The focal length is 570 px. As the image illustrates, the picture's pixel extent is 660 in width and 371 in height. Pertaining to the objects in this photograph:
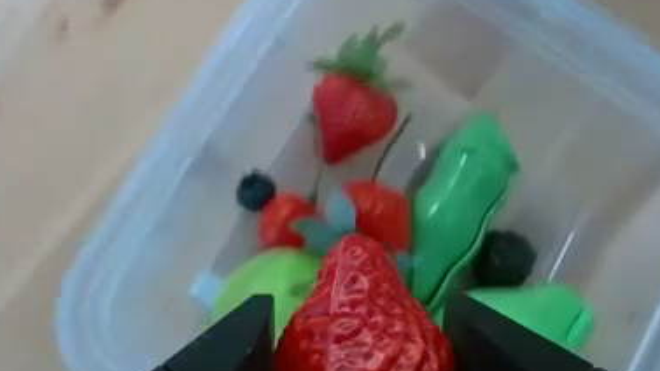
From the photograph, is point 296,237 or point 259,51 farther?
point 259,51

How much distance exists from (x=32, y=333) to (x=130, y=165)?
74 millimetres

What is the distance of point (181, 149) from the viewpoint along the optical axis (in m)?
0.224

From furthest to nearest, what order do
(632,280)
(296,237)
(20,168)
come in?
1. (632,280)
2. (20,168)
3. (296,237)

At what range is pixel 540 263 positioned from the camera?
235mm

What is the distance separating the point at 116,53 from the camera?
0.749 feet

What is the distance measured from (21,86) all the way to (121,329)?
103mm

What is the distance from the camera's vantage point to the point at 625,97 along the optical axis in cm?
25.0

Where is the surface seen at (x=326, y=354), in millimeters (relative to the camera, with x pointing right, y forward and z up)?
(-1, 92, -28)

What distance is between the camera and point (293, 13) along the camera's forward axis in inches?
9.38

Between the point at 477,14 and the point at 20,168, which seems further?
the point at 477,14

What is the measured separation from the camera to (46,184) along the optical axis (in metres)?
0.219

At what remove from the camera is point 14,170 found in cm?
21.8

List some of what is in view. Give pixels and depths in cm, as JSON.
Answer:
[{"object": "red toy strawberry", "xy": [363, 350], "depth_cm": 9.1}]

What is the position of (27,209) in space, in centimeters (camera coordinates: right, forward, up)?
(-11.8, 21.7, -0.9)

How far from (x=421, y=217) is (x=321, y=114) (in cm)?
5.4

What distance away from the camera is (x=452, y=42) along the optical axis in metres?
0.244

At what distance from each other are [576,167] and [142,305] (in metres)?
0.187
